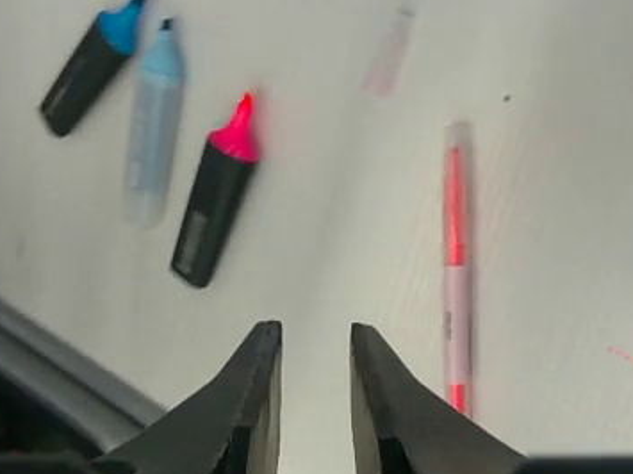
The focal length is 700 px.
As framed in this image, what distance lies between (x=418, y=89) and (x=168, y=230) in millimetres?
154

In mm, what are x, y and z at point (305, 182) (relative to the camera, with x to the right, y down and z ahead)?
(-5, -24, 311)

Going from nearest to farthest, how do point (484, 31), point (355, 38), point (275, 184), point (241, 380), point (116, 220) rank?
point (241, 380) < point (484, 31) < point (355, 38) < point (275, 184) < point (116, 220)

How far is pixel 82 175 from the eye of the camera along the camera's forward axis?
0.39 metres

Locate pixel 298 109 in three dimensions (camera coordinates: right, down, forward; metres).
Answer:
(-0.008, -0.056, 0.308)

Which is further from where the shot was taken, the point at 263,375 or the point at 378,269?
the point at 378,269

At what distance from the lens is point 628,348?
0.810 feet

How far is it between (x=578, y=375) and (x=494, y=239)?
0.194ft

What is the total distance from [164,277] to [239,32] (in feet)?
0.43

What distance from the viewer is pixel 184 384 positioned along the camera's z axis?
1.222ft

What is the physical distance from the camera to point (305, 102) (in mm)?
305

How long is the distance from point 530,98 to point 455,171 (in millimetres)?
39

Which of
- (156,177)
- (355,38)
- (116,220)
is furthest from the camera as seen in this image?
(116,220)

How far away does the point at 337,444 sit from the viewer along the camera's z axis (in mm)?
323

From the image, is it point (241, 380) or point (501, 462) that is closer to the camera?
point (501, 462)

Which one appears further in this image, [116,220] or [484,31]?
[116,220]

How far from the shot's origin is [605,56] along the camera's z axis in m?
0.24

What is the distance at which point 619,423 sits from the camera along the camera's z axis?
9.92 inches

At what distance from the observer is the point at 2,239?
44.2 centimetres

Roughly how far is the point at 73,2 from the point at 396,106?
201mm

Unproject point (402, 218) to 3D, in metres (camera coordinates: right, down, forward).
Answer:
(0.035, -0.008, 0.288)

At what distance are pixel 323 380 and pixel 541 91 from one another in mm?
158

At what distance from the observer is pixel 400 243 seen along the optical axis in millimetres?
290
